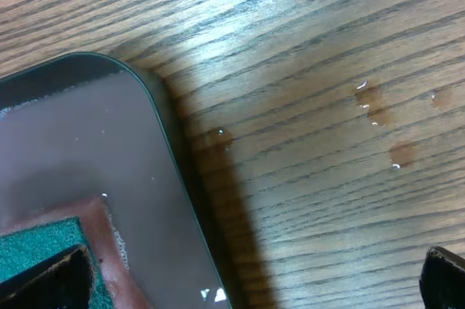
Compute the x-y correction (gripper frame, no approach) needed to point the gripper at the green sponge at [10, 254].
Left 11.9 centimetres, then down 4.8 centimetres
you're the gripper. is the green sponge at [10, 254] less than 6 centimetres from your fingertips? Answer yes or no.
No
